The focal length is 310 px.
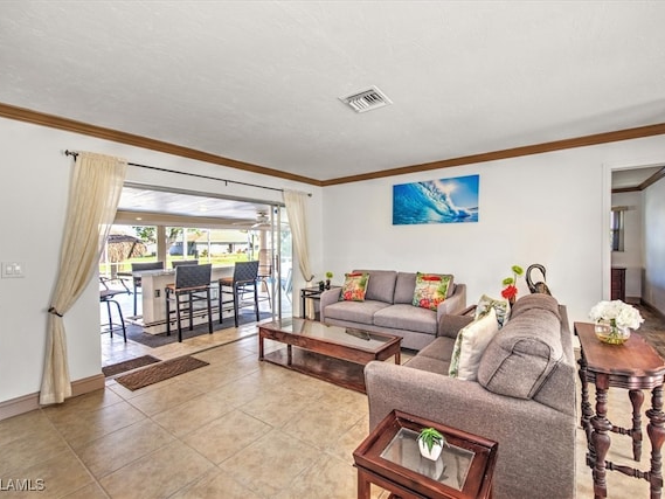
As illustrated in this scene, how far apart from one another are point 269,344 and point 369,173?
3098 millimetres

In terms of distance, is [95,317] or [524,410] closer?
[524,410]

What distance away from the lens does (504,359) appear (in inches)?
58.1

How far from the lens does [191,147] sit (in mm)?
3804

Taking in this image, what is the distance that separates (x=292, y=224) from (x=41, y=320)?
3.26 m

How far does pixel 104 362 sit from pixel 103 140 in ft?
8.15

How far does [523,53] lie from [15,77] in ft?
11.2

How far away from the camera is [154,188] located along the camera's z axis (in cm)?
360

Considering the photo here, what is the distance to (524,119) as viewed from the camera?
2985mm

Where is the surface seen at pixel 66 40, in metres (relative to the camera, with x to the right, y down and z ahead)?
(-1.52, -1.20, 1.82)

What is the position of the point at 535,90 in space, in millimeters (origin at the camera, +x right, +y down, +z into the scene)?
(1592, -1243, 2417)

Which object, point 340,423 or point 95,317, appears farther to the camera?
point 95,317

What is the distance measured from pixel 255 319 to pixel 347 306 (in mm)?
2123

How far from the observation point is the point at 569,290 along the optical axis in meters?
3.65

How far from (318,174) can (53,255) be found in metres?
3.61

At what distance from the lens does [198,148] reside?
3856 millimetres

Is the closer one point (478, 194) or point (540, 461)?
point (540, 461)

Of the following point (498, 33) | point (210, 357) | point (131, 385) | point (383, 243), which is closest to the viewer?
point (498, 33)

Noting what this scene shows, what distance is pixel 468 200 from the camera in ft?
14.1

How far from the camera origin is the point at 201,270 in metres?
4.78

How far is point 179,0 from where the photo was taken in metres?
1.52

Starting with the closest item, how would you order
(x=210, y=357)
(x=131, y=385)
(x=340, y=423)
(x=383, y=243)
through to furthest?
(x=340, y=423)
(x=131, y=385)
(x=210, y=357)
(x=383, y=243)

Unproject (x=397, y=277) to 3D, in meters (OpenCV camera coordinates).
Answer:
(0.98, 0.42, 4.66)
